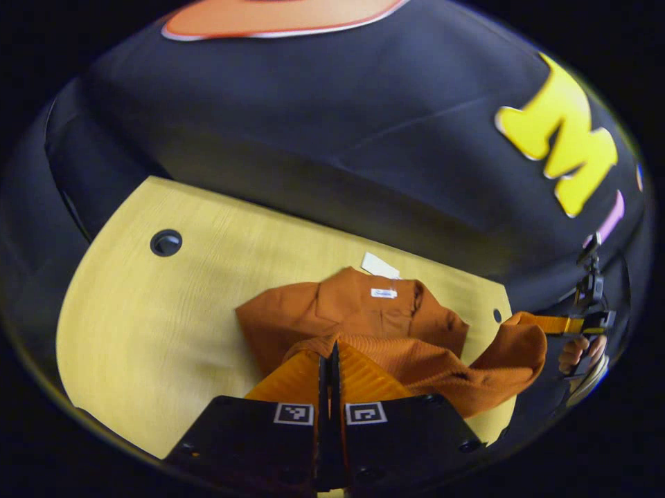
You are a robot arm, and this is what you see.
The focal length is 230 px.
Determine the distance from the surface at (520, 277) to the surface at (161, 210). Answer in a sentence.
A string stretched from the surface at (520, 277) to the surface at (161, 210) would measure 0.783 m.
Could you check which is nearer to the camera, the surface at (282, 95) or the surface at (520, 277)? Answer in a sentence.
Looking at the surface at (282, 95) and the surface at (520, 277), what sits nearer the lens is the surface at (282, 95).
How far off is the surface at (299, 246) from whoever took this picture? Answer in a sentence.
Relative to the camera, the surface at (299, 246) sits at a depth of 0.305 m.
Which has more distance from the camera: the surface at (400, 195) or the surface at (389, 151)? Answer in a sentence.
Of the two, the surface at (389, 151) and the surface at (400, 195), the farther is the surface at (400, 195).
